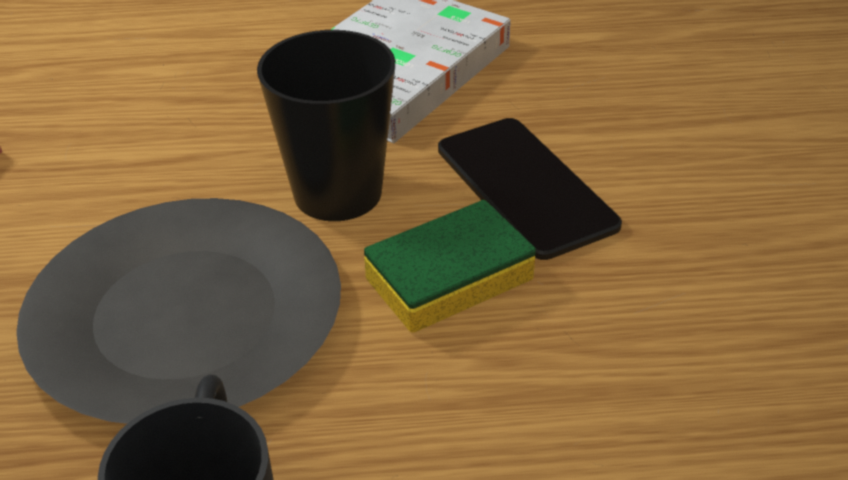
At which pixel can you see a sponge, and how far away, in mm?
(448, 265), 647 mm

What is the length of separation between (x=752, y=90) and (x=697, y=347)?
0.980 ft

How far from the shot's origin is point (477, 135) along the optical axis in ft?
2.574

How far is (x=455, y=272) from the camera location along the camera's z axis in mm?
643

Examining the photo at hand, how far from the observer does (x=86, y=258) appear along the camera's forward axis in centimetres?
68.0

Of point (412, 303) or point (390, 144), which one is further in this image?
point (390, 144)

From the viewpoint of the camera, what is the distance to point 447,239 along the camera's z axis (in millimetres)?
666

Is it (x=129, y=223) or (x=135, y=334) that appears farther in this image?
(x=129, y=223)

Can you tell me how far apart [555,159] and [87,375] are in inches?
14.18

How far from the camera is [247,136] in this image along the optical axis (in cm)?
80.2

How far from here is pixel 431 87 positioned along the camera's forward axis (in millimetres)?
808

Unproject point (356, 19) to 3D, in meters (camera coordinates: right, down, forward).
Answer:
(-0.058, -0.188, 0.881)

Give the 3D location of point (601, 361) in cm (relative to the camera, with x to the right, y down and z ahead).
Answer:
(10.7, 7.3, 62.2)

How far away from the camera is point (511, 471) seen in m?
0.563

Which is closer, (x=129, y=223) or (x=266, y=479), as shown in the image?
(x=266, y=479)

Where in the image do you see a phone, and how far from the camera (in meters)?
(529,187), 0.736 meters

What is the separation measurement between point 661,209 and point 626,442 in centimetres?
21.0

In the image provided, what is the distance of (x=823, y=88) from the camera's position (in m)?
0.841

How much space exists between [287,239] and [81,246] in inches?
5.37
